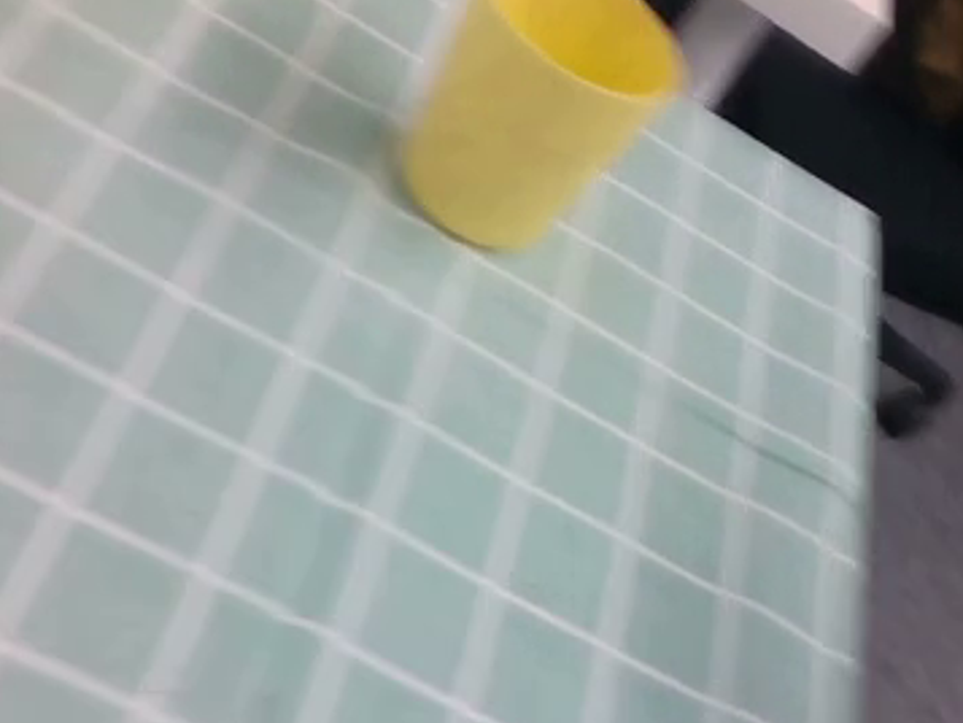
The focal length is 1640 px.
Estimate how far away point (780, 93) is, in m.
1.56
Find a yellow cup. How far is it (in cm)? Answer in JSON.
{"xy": [538, 122], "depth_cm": 52.6}
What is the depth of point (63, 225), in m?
0.48
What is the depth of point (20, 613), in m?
0.39
